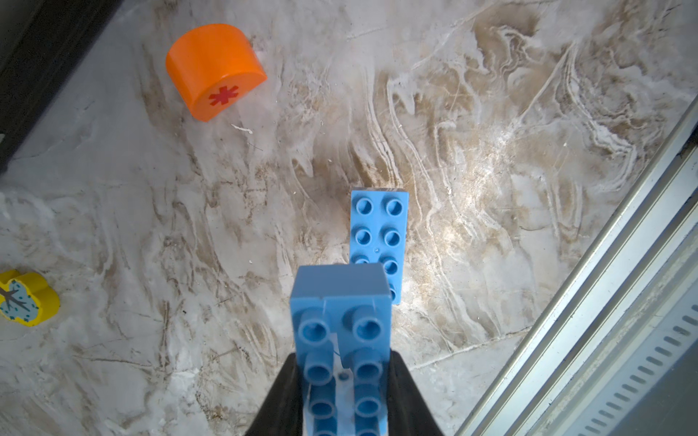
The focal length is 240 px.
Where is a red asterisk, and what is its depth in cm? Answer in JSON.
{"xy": [223, 95], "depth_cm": 18.2}
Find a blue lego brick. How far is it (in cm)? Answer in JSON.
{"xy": [342, 301], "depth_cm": 7.6}
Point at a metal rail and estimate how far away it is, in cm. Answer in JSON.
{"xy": [604, 265], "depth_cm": 21.2}
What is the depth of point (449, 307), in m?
0.230
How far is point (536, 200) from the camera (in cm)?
20.3
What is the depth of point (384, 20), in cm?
18.1
